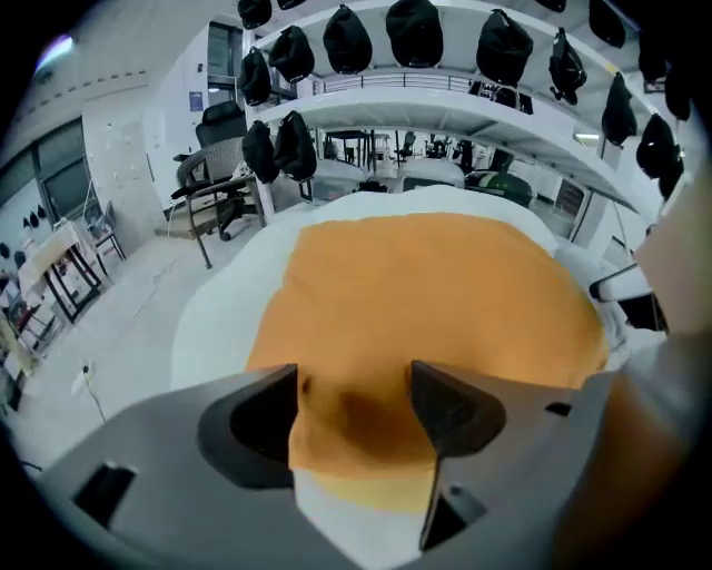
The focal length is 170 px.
For the spot at (x=447, y=186) and the spot at (x=220, y=157), which is farther from the camera?
A) the spot at (x=220, y=157) B) the spot at (x=447, y=186)
A
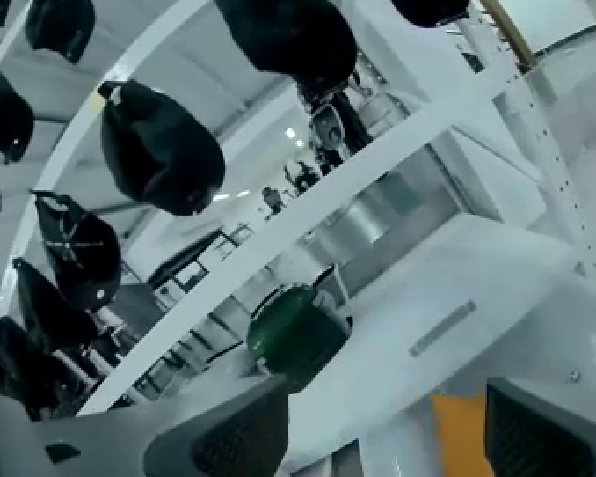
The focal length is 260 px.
For the spot at (x=378, y=22) and the spot at (x=185, y=115), which is farther from the camera?
A) the spot at (x=185, y=115) B) the spot at (x=378, y=22)
B
